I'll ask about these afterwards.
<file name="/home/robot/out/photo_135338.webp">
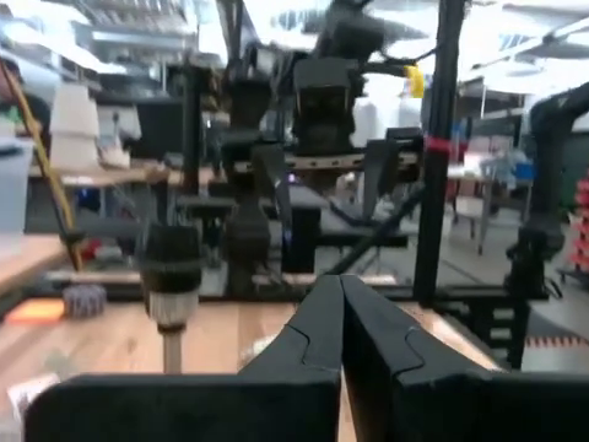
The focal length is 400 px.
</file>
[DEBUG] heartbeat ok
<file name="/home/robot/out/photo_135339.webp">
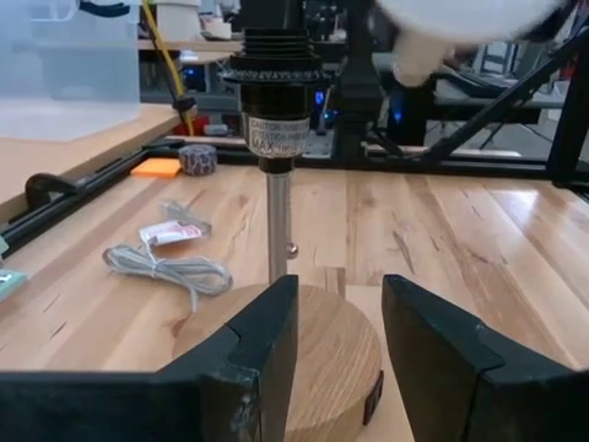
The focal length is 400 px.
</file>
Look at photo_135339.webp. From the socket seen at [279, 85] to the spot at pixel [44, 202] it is 48.8 centimetres.
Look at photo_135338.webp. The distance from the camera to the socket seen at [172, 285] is 24.3 centimetres.
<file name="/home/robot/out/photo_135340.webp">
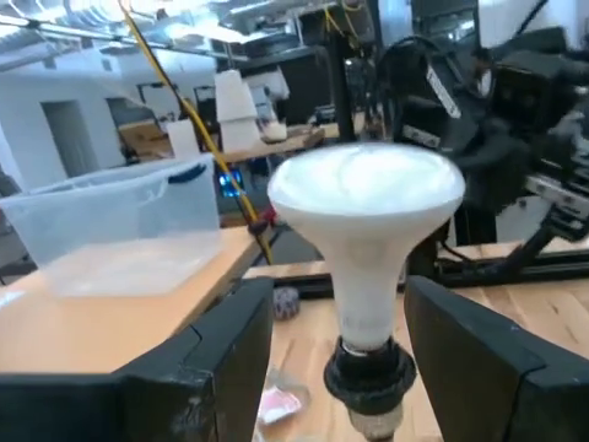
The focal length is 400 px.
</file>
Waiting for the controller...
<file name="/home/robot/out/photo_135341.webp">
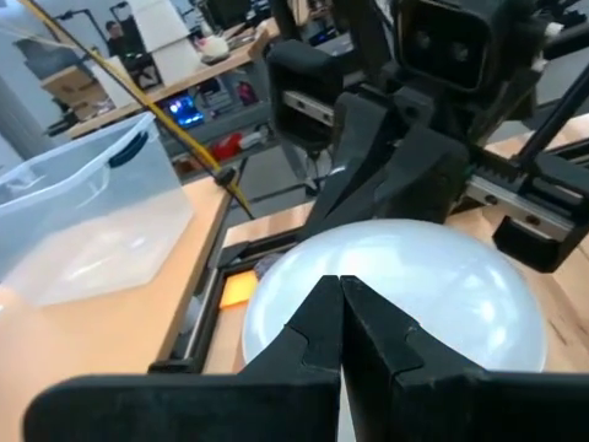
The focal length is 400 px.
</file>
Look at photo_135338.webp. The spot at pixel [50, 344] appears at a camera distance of 55.5 centimetres.
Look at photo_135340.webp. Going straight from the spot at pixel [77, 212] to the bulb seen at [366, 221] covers 85.3 centimetres.
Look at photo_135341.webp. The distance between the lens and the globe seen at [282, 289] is 13.4 centimetres.
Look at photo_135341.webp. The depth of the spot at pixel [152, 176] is 85.5 centimetres.
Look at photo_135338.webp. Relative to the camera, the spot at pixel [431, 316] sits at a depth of 72.2 centimetres.
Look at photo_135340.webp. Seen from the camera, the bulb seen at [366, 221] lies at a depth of 16.5 centimetres.
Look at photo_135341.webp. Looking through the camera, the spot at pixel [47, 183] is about 103.4 centimetres away.
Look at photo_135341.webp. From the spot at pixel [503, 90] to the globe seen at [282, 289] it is 14.2 centimetres.
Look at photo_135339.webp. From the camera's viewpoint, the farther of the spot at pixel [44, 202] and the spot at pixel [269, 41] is the spot at pixel [44, 202].
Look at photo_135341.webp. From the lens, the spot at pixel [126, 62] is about 222.8 centimetres away.
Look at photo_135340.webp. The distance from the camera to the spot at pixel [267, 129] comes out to 252.0 centimetres.
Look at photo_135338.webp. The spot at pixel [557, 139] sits 79.7 centimetres from the camera.
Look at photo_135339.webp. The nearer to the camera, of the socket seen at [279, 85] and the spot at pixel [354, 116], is the socket seen at [279, 85].
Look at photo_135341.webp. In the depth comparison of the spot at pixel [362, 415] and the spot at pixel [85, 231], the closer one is the spot at pixel [362, 415].
